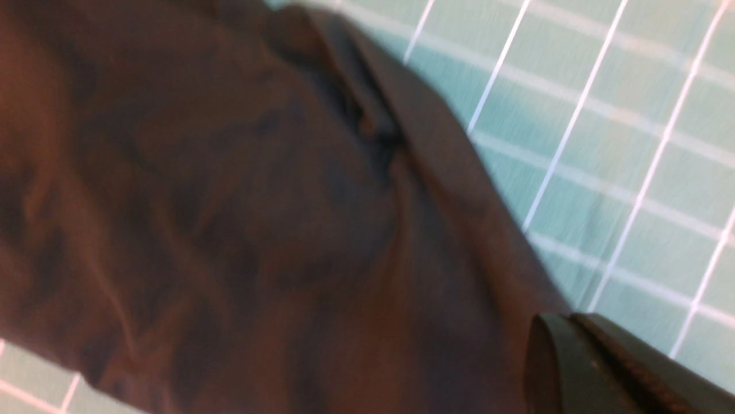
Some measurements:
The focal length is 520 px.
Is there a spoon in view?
No, there isn't one.
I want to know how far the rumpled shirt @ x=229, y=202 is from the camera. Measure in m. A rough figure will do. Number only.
0.28
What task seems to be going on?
Handling cloth, perhaps folding or flattening it
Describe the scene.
A dark brown piece of fabric lies with soft folds across a pale green surface with a white grid of lines. Part of a dark gripper shows at the bottom right. The view is close up and slightly blurry.
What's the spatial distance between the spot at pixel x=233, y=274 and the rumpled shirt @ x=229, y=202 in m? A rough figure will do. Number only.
0.04
